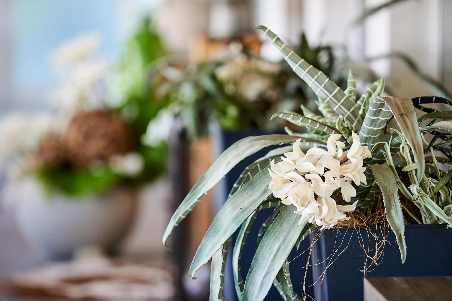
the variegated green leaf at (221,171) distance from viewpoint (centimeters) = 71
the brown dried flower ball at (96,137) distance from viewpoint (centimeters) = 164
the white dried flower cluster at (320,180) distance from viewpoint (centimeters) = 68
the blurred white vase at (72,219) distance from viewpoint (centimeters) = 169
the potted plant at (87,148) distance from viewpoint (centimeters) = 166
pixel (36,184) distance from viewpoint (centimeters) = 170
